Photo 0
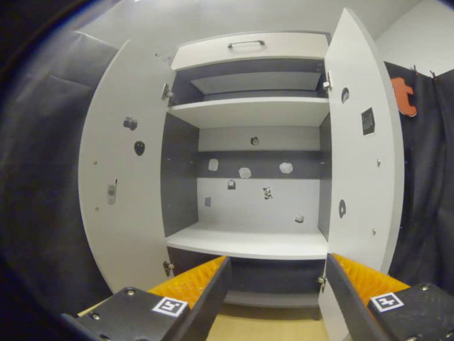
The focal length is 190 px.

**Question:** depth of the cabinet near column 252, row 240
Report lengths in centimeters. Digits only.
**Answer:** 55.8

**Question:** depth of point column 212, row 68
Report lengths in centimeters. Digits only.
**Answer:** 54.2

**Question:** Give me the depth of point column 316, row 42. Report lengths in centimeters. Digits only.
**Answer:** 41.4

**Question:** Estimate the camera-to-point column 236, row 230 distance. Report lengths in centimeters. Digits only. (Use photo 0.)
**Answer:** 68.0

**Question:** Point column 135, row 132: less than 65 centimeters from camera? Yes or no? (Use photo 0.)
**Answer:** yes

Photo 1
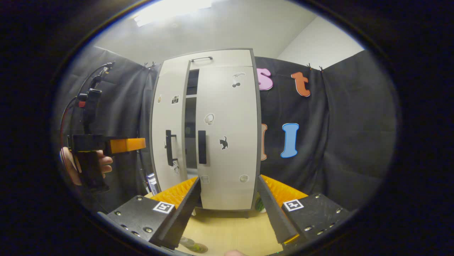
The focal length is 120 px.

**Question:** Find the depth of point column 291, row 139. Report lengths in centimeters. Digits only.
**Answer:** 85.3

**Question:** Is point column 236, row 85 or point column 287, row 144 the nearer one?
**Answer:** point column 236, row 85

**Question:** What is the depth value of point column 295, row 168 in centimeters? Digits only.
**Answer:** 85.9

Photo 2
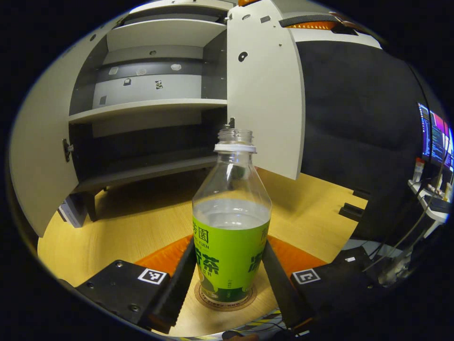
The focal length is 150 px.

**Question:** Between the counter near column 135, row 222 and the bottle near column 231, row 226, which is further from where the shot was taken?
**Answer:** counter

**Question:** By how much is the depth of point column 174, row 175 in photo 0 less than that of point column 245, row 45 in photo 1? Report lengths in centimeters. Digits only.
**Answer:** 99.8

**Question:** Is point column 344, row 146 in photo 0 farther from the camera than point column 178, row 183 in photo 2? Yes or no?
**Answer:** no

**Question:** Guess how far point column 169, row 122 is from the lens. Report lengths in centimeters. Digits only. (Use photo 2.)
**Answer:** 57.6

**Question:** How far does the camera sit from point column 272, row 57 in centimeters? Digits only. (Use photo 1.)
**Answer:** 198.9

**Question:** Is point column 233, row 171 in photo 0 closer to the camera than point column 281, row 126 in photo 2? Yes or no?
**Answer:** no

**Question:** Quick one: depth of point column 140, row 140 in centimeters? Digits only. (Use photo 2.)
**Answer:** 54.0

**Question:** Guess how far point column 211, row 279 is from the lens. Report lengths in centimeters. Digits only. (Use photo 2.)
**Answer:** 9.7

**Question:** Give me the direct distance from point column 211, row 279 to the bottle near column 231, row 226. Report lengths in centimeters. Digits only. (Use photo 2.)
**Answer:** 6.7

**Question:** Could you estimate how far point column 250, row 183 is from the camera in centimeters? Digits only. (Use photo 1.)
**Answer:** 46.4

